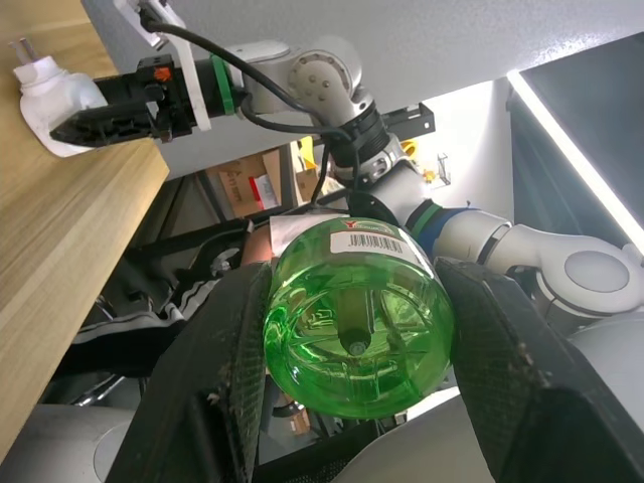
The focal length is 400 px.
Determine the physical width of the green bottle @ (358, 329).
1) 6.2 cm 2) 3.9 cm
2

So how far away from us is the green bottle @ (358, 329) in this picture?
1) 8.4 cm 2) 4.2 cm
1

